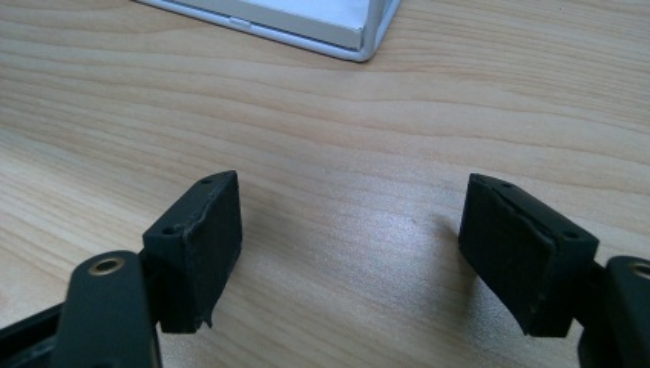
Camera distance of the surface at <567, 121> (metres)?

0.128 m, roughly.

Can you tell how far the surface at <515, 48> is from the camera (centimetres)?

The depth is 14.8 cm.

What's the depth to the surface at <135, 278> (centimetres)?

Roughly 5.9 cm from the viewpoint.

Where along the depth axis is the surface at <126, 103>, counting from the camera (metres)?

I'd say 0.131 m.

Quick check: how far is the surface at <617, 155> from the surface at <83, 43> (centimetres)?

Around 22.3 cm.

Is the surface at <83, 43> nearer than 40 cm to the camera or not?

Yes.

